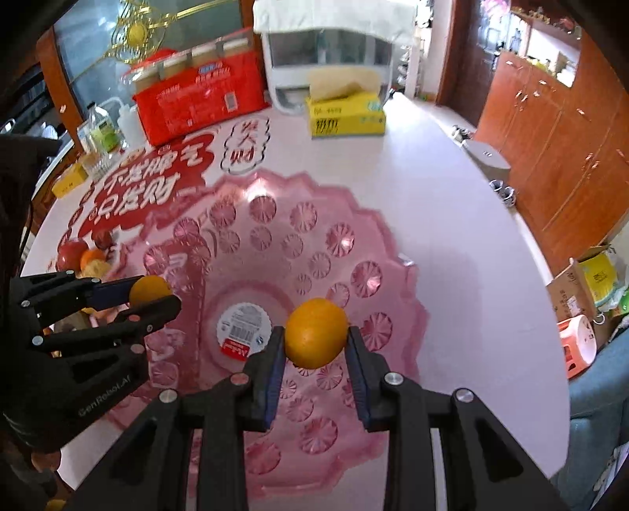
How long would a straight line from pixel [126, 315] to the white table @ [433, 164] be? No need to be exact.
42 centimetres
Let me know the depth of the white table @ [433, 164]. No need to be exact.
33 centimetres
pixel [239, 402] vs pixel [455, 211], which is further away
Pixel [455, 211]
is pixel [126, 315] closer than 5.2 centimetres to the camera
Nope
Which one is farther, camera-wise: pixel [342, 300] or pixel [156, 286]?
Pixel [342, 300]
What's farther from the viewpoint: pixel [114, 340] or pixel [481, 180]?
Pixel [481, 180]
